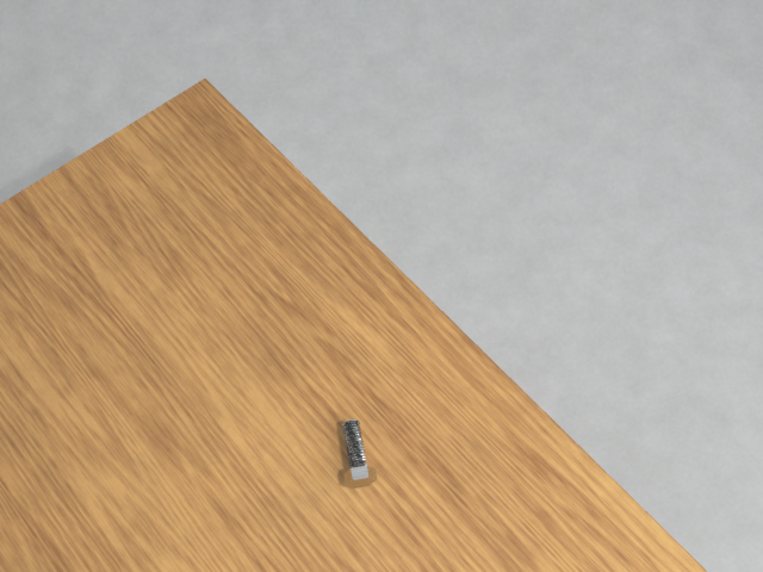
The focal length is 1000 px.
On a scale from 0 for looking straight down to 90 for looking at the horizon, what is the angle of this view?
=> 31°.
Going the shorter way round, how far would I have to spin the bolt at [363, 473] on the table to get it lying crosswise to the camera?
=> 80°.
